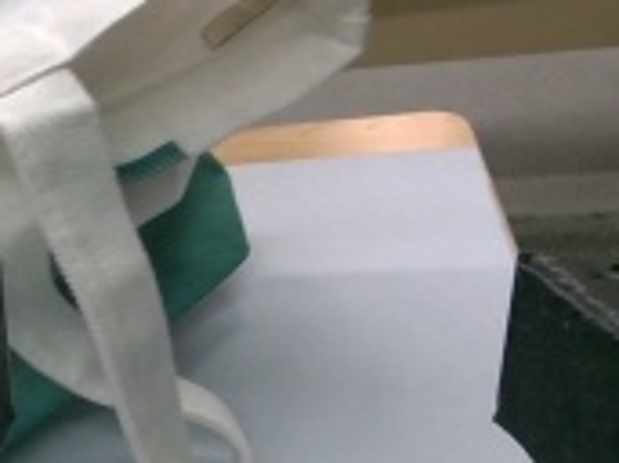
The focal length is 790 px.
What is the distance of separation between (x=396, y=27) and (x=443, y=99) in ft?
2.569

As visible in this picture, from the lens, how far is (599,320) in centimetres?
8.8

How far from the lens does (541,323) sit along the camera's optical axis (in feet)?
0.321

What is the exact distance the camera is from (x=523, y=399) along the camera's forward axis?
103mm

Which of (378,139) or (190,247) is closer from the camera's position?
(190,247)

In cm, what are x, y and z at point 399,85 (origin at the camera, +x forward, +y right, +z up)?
(243.1, 26.0, 43.4)

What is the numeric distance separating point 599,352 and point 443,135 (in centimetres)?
40.3

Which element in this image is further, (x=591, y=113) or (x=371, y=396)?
(x=591, y=113)

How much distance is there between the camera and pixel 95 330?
0.552 feet

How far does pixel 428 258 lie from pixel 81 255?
194 millimetres

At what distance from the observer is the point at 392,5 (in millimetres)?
1535

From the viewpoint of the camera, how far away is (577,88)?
227.6cm

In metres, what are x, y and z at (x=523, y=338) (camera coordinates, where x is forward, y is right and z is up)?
(0.103, 0.027, -0.014)

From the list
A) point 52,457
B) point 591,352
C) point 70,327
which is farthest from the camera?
point 52,457

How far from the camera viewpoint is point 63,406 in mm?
271

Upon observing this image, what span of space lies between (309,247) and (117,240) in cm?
18.2

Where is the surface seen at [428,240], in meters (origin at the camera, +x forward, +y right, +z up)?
(0.350, 0.050, -0.004)

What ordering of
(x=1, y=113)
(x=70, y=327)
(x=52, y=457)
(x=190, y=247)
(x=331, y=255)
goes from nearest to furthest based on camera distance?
(x=1, y=113), (x=70, y=327), (x=52, y=457), (x=190, y=247), (x=331, y=255)

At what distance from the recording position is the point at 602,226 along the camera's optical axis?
1.678 meters

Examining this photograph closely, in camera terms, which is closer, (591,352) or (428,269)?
(591,352)

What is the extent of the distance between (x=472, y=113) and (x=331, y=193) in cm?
188.7

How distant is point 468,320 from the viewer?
0.978 feet

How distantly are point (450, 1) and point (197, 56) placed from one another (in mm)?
1390
